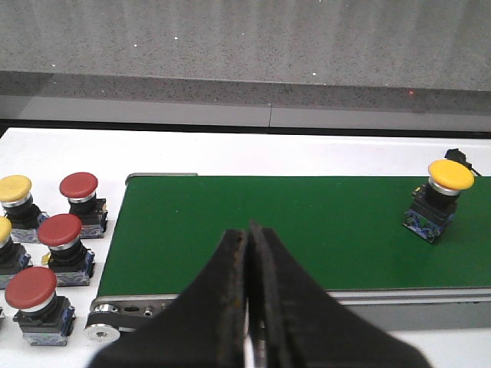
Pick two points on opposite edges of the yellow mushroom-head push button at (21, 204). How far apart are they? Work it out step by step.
True size ≈ 7.9 cm
Endpoints: (12, 175), (34, 241)
Size in the image = √((34 - 12)² + (241 - 175)²) = 70 px
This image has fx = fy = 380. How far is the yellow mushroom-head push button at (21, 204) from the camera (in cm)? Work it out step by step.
Distance = focal length · true size / size in the image = 380 · 7.9 / 70 = 42.9 cm
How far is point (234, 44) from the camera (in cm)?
65.8
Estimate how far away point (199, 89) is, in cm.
56.9
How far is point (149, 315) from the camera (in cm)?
31.5
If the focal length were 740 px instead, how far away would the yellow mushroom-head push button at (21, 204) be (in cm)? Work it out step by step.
Distance = focal length · true size / size in the image = 740 · 7.9 / 70 = 83.5 cm
